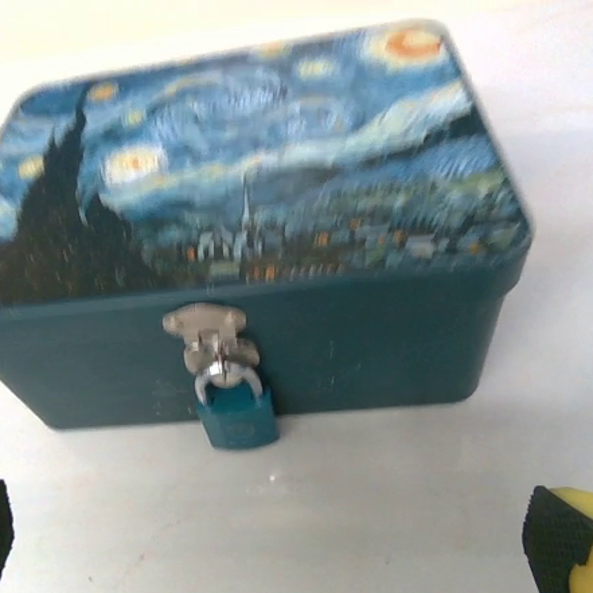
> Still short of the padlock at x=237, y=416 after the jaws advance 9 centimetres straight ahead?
No.
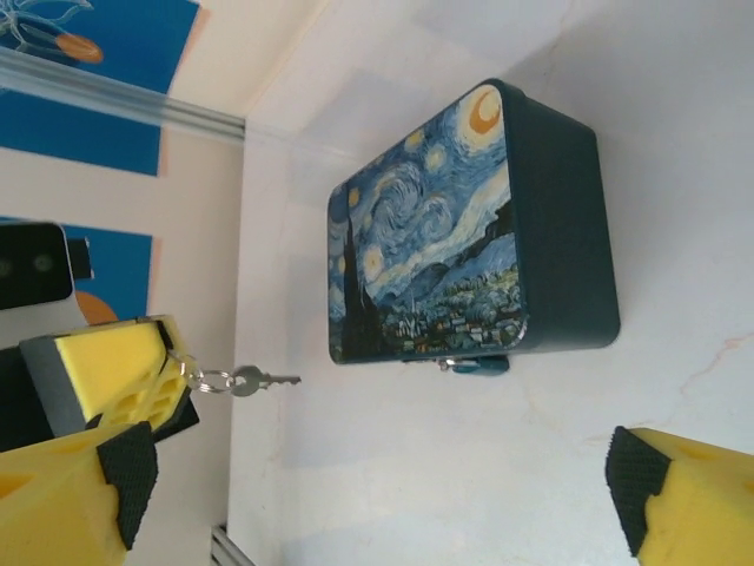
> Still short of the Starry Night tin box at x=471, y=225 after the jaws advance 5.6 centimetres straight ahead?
Yes.
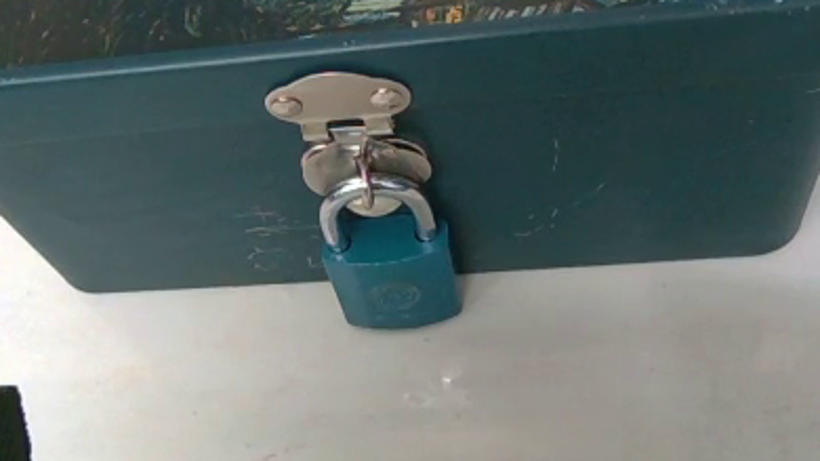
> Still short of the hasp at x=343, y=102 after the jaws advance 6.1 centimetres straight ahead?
No.
